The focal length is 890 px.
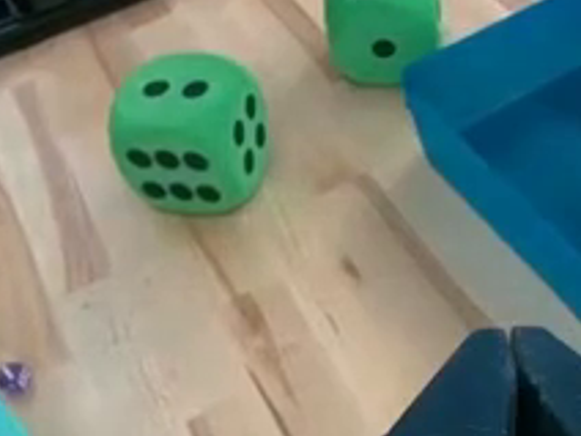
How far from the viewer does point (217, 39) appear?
75.0cm

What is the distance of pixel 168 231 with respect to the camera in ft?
2.017

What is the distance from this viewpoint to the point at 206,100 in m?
0.574

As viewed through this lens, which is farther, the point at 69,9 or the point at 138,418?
the point at 69,9

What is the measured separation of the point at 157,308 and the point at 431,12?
0.894 ft

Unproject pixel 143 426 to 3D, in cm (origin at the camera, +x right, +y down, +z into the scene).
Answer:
(-7.9, 11.7, 51.8)

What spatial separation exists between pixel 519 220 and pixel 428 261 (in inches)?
2.69

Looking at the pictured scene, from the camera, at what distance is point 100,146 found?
27.11 inches

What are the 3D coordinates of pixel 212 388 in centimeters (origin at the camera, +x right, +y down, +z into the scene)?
(-4.2, 9.7, 52.5)

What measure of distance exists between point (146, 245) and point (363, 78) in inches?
7.86

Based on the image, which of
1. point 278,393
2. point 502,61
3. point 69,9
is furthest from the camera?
point 69,9

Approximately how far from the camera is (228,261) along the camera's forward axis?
58.6 centimetres

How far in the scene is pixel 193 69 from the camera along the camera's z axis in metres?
0.597

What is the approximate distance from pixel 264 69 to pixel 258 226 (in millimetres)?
163

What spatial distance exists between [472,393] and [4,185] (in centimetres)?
63.8

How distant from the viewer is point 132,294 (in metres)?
0.584

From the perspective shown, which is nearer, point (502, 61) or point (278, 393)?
point (278, 393)

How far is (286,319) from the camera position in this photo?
54.6 centimetres

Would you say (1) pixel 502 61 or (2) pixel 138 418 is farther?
(1) pixel 502 61

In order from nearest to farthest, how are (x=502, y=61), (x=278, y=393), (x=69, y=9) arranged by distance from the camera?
1. (x=278, y=393)
2. (x=502, y=61)
3. (x=69, y=9)

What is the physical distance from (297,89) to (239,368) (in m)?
0.246

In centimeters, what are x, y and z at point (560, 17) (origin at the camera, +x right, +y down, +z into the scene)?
(18.9, -14.1, 60.5)

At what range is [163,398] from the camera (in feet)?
1.727
